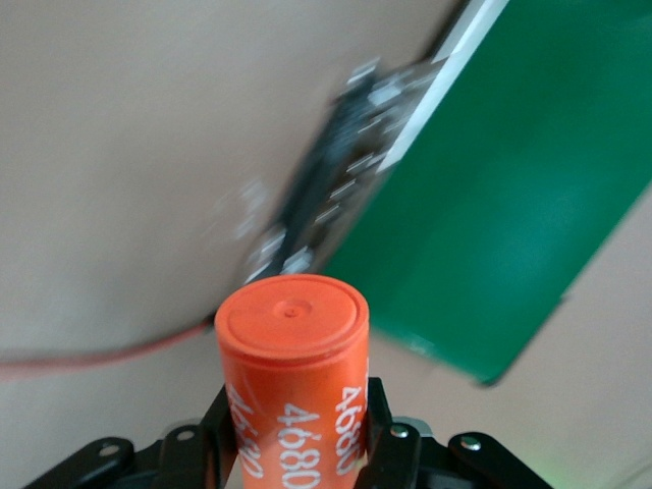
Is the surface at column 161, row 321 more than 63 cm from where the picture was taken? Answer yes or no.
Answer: No.
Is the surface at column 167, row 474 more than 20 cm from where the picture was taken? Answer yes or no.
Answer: No.
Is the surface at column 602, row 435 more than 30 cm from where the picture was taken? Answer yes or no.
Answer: Yes.
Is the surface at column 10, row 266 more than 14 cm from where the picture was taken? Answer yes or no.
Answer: Yes.
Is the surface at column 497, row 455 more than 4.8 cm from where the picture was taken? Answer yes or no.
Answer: Yes.
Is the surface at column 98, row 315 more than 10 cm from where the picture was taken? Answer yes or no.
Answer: Yes.
